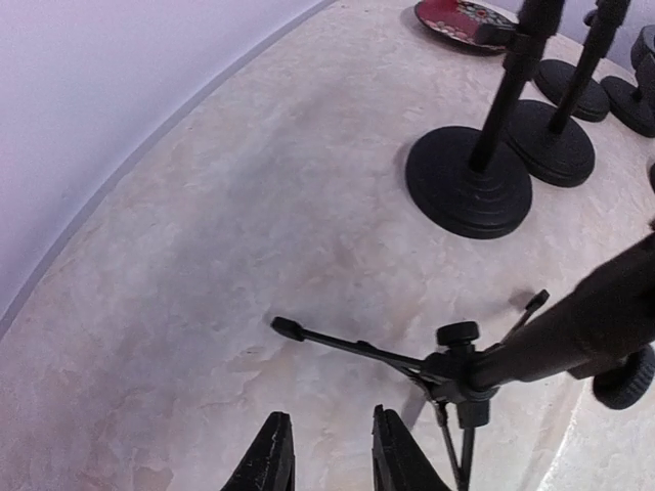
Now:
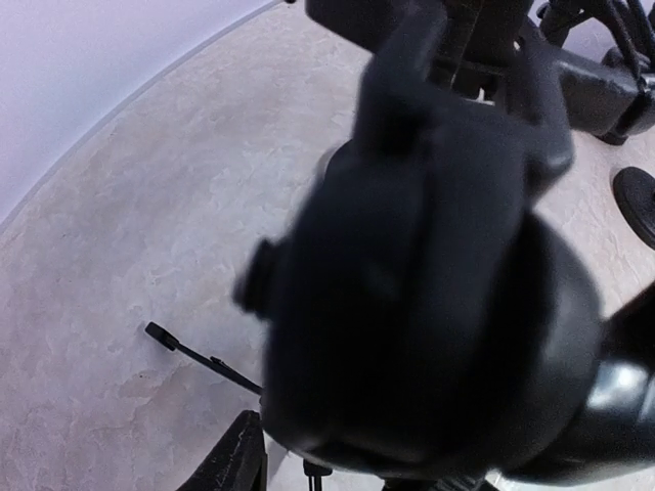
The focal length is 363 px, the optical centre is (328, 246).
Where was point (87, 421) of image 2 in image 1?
[192, 399]
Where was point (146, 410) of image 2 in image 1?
[256, 384]
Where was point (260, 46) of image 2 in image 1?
[323, 45]
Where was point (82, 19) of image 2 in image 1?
[156, 18]
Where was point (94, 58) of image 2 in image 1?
[168, 56]
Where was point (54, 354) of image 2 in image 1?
[153, 337]
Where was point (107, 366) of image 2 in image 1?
[213, 345]
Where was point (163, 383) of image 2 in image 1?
[271, 357]
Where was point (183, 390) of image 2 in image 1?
[292, 362]
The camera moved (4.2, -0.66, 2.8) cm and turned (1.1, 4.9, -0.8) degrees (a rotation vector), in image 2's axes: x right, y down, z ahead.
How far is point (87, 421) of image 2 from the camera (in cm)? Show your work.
In image 1: (192, 399)
Lens distortion: too large to triangulate
Depth ≈ 16.9 cm
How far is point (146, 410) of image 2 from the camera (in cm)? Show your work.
In image 1: (256, 384)
Lens distortion: too large to triangulate
Depth ≈ 17.9 cm
